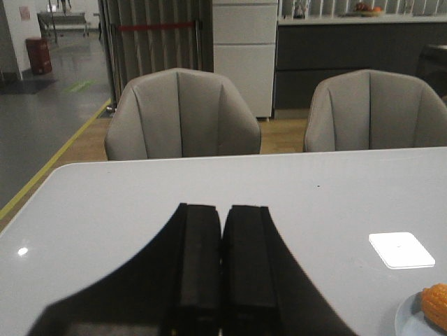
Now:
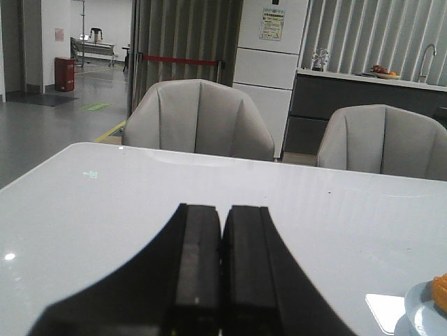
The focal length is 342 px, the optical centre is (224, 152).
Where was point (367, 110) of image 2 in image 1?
[350, 79]
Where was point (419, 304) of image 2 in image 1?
[410, 318]
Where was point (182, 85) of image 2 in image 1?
[158, 79]
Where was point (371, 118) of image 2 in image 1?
[355, 86]
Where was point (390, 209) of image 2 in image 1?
[379, 197]
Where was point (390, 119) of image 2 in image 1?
[375, 85]
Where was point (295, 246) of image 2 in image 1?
hidden
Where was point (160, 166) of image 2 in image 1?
[147, 183]
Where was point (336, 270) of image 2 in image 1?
[328, 291]
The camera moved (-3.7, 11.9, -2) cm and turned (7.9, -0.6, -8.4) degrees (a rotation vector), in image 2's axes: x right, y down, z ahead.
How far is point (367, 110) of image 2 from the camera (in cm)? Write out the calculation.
Match in image 1: (350, 79)
Lens distortion: small
Without the rotation = (350, 79) rotated by (-7.9, 0.6, 8.4) degrees = (358, 146)
Disparity in y = 146 − 110 = 36 px
Pixels from centre = 146 − 152 = -6 px
Depth = (focal length × move down − pixels from centre × move ahead) ÷ disparity = (342 × 11.9 − (-6) × (-2)) ÷ 36 = (4069.8 − 12) ÷ 36 = 4057.8 ÷ 36 = 112.7 cm
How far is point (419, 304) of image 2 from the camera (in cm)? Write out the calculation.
Match in image 1: (410, 318)
Lens distortion: small
Without the rotation = (410, 318) rotated by (-7.9, 0.6, 8.4) degrees = (399, 411)
Disparity in y = 411 − 304 = 107 px
Pixels from centre = 411 − 152 = 259 px
Depth = (focal length × move down − pixels from centre × move ahead) ÷ disparity = (342 × 11.9 − 259 × (-2)) ÷ 107 = (4069.8 − (-518)) ÷ 107 = 4587.8 ÷ 107 = 42.9 cm
